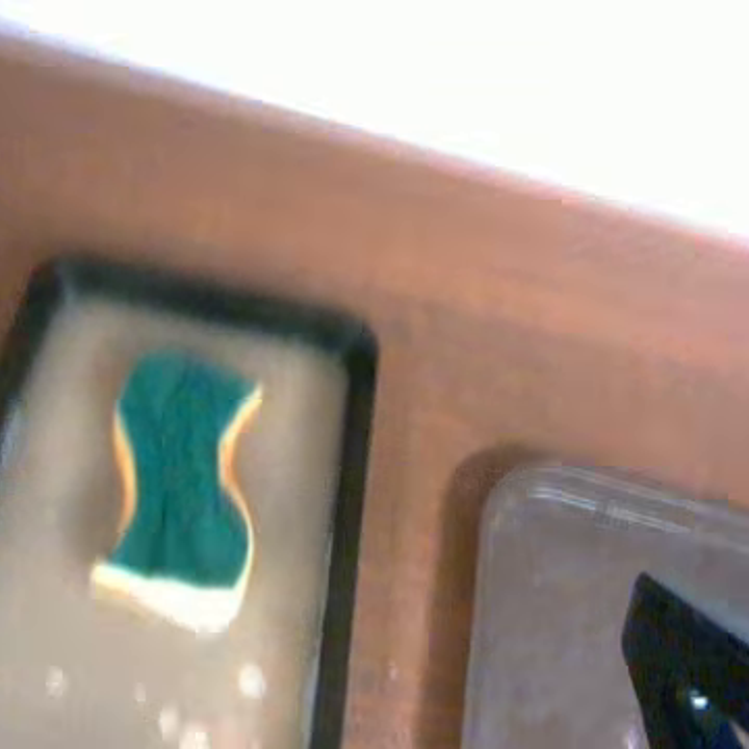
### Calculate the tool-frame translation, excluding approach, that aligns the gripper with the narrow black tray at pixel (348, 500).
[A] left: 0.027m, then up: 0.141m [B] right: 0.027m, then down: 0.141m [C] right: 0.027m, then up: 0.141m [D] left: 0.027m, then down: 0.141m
B

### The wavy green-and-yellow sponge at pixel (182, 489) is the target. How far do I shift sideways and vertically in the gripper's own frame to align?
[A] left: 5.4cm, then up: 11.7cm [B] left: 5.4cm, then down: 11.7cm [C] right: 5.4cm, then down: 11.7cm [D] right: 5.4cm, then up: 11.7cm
B

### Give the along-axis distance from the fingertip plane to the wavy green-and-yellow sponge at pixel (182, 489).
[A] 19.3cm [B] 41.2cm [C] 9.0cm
A

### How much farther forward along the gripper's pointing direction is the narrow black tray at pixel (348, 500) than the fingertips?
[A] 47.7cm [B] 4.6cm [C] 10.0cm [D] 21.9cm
D

